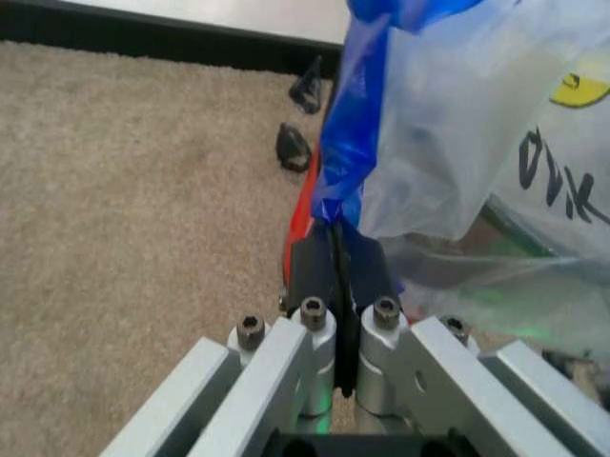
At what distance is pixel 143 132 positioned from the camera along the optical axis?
0.397 meters

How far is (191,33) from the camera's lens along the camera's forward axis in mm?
437

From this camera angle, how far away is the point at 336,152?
0.131 meters

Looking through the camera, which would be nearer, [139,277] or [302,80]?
[139,277]

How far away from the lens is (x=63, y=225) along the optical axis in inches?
12.87

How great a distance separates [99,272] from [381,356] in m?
0.331

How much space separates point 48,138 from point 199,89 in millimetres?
188

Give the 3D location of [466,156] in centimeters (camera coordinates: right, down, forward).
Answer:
(7.3, -2.4, 13.9)

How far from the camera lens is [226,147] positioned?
16.82 inches

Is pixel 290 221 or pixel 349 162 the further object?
pixel 290 221

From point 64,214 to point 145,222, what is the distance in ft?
0.263

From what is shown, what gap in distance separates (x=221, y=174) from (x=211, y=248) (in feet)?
0.274

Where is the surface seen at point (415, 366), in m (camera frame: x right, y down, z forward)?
(0.028, 0.026, 0.077)

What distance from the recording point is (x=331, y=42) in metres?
0.500

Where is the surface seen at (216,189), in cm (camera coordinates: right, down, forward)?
(-11.2, -3.7, 39.8)

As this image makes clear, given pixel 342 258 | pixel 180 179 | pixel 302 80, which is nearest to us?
pixel 342 258

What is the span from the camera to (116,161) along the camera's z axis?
1.220 ft

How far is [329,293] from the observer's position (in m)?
0.098

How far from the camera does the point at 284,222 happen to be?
412mm

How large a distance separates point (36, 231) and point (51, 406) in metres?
0.136

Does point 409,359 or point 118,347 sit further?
point 118,347

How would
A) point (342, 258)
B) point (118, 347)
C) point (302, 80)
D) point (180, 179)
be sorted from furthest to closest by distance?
1. point (302, 80)
2. point (180, 179)
3. point (118, 347)
4. point (342, 258)

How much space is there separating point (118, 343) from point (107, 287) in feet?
0.155
